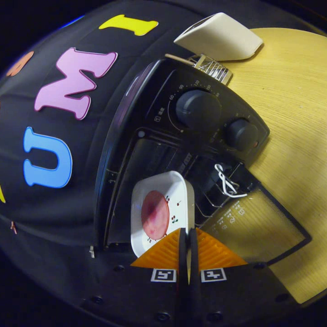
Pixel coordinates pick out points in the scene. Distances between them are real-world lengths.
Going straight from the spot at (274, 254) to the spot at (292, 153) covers 17.1 cm.
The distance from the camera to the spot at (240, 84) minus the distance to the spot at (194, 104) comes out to 15.5 cm.
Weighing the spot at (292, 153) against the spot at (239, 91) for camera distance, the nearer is the spot at (292, 153).
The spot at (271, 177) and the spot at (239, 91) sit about 22.3 cm from each other.
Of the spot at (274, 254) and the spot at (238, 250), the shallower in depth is the spot at (274, 254).
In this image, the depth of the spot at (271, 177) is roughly 17.3 cm.
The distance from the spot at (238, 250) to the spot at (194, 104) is 24.4 cm.
